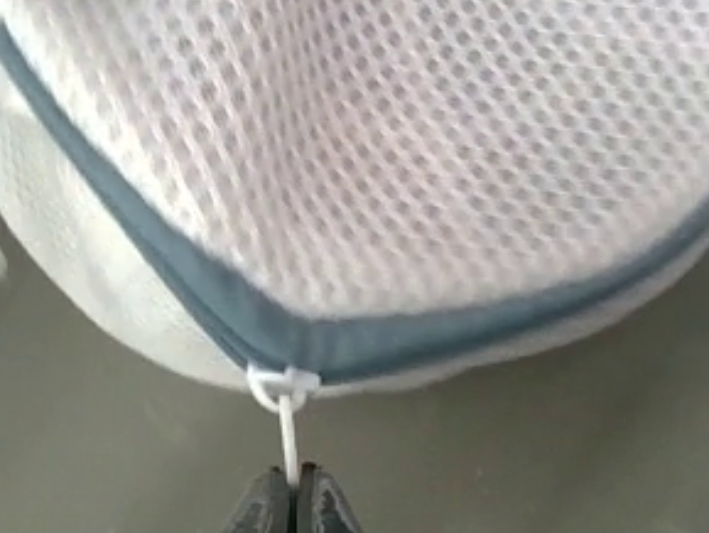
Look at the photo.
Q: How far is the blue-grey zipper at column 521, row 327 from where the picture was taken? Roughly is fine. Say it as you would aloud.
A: One hundred sixty-five millimetres.
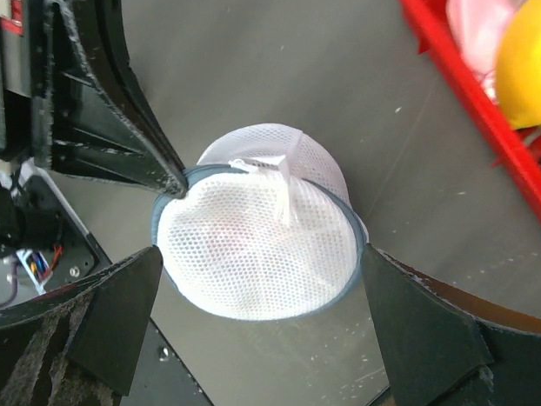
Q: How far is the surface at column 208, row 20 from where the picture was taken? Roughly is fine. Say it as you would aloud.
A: Four hundred eighty-two millimetres.
